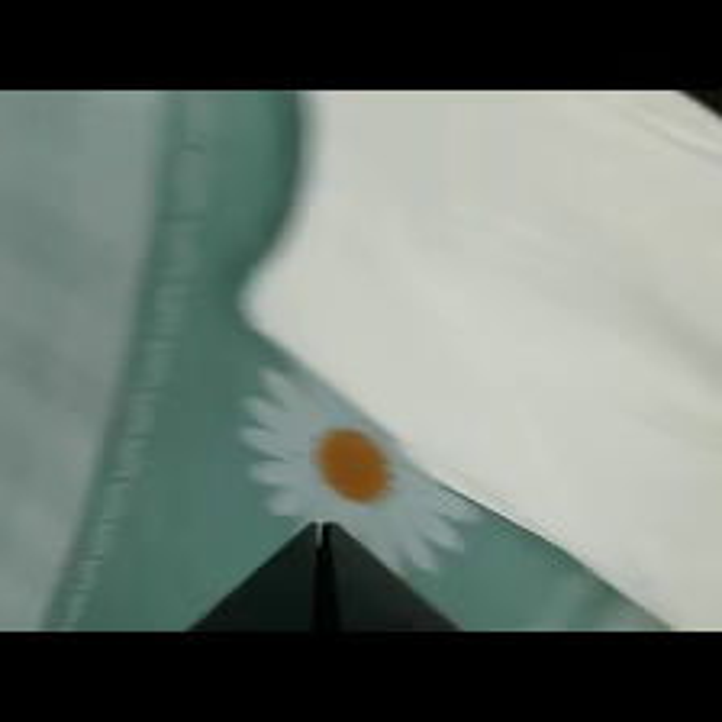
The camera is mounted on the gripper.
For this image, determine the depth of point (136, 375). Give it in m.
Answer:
0.458
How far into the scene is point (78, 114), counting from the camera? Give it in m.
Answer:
0.410
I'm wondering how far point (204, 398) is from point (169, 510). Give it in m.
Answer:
0.082
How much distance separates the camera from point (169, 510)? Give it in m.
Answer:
0.475
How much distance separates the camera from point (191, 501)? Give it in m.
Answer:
0.466
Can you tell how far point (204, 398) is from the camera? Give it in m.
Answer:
0.447
